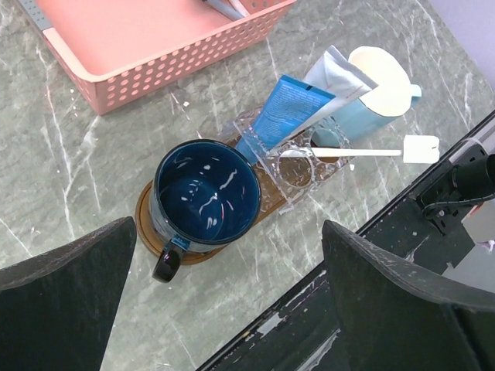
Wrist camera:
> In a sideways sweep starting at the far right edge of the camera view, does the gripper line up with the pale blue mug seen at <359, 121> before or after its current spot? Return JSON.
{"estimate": "before"}
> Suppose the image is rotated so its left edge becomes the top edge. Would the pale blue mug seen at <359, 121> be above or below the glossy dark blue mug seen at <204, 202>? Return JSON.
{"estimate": "below"}
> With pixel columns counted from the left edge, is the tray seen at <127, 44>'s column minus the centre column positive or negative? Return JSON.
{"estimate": "negative"}
